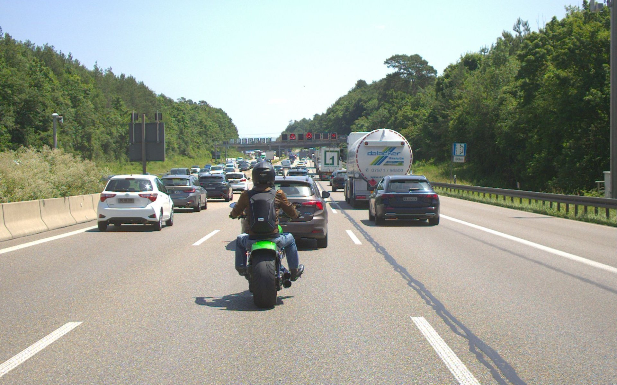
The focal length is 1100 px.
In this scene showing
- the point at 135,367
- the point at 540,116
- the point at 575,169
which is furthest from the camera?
the point at 540,116

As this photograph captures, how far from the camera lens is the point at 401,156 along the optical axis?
150 ft

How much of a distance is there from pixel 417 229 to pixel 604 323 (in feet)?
58.9

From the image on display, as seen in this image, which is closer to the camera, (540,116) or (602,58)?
(602,58)

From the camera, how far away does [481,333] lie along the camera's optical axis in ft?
34.6

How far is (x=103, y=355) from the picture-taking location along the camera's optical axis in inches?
361

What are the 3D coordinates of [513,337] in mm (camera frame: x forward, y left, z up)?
(10276, -1931, -1386)

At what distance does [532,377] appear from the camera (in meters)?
8.26

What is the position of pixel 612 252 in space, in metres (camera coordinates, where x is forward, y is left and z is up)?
(21.29, -5.93, -1.23)

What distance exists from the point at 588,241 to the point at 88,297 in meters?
14.4

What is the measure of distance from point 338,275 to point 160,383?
859cm

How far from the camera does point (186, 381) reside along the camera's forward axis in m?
8.10

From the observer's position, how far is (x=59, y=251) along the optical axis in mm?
21228

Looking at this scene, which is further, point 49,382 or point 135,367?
point 135,367

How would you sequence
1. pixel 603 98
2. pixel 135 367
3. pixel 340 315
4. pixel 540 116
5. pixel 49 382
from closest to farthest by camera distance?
pixel 49 382
pixel 135 367
pixel 340 315
pixel 603 98
pixel 540 116

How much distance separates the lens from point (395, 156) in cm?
4562

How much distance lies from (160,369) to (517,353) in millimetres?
3040

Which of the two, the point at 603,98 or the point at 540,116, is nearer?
the point at 603,98

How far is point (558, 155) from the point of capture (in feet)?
227

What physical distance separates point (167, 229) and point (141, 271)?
11.7m

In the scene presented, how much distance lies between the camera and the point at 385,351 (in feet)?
31.1

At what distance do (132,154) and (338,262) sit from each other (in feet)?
130

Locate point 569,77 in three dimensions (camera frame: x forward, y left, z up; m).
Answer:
(67.15, -16.04, 6.75)
